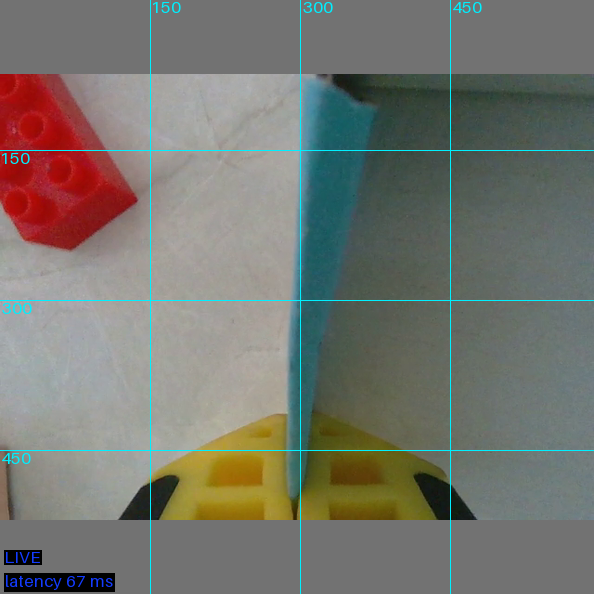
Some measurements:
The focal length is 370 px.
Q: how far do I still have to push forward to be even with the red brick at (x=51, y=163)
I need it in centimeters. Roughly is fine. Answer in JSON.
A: {"answer_cm": 4}
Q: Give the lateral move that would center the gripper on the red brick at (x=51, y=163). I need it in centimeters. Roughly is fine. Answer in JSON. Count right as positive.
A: {"right_cm": -7}
